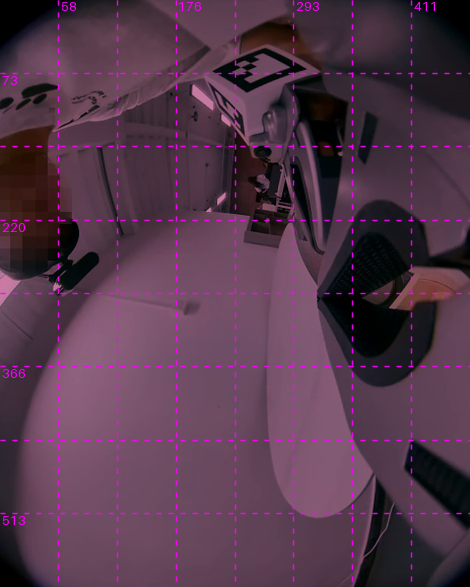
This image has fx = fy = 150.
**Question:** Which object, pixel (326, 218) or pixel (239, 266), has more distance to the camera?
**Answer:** pixel (239, 266)

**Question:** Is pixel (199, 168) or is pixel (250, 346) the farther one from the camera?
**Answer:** pixel (199, 168)

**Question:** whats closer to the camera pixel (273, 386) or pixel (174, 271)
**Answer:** pixel (273, 386)

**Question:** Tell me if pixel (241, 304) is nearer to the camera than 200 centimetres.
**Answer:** yep

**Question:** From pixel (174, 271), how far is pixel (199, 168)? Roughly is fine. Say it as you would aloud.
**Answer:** three hundred fifty-eight centimetres

